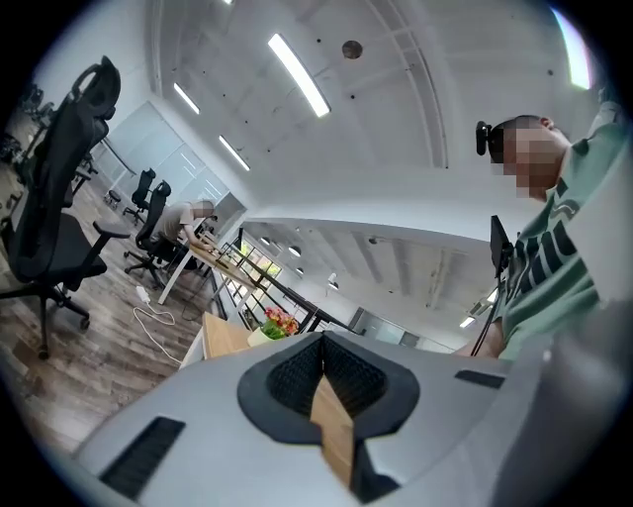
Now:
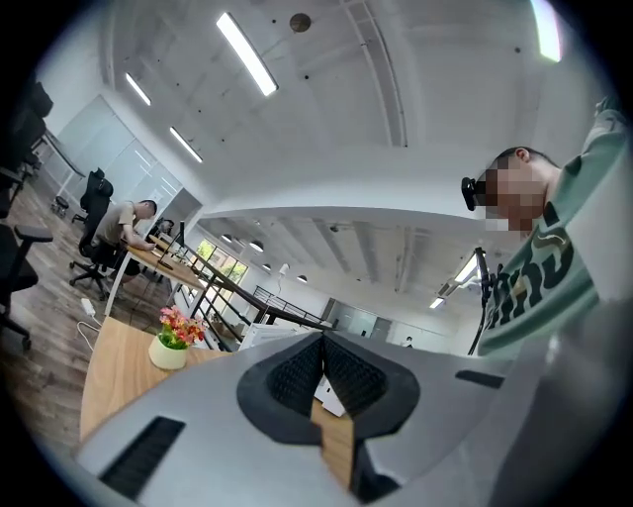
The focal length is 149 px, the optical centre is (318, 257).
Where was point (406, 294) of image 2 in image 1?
[436, 310]
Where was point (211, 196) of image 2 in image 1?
[255, 202]
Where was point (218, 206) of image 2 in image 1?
[261, 212]
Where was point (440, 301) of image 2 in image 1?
[471, 320]
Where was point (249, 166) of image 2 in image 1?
[293, 176]
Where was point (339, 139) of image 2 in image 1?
[382, 156]
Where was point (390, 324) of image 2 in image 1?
[417, 340]
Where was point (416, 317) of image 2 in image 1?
[445, 335]
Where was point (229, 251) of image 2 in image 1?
[266, 252]
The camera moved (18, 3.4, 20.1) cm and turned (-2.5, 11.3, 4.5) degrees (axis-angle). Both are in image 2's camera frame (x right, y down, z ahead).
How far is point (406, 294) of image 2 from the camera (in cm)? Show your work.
In image 1: (436, 310)
Lens distortion: too large to triangulate
Depth by eye ≈ 579.8 cm
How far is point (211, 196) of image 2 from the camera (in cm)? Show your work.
In image 1: (255, 202)
Lens distortion: too large to triangulate
Depth by eye ≈ 416.2 cm
